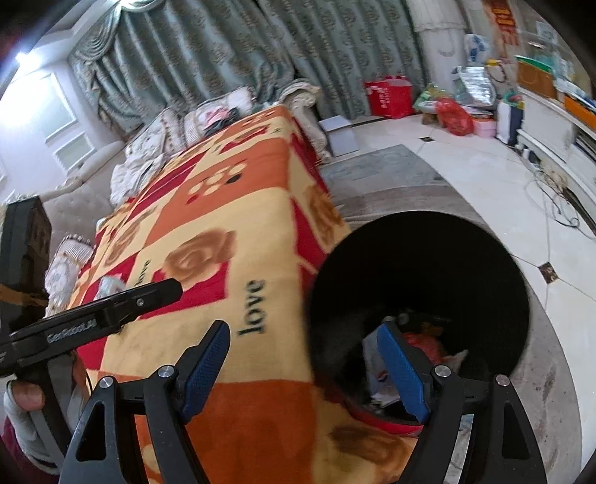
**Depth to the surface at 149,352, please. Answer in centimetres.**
21.2 centimetres, roughly.

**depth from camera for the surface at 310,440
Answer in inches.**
Approximately 5.1 inches.

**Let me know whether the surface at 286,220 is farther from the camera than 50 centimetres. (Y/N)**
N

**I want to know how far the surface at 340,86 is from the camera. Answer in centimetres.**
154.4 centimetres, roughly.

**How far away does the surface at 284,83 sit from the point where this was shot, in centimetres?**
It's roughly 135.6 centimetres from the lens.

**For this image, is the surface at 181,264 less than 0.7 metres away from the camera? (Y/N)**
Y

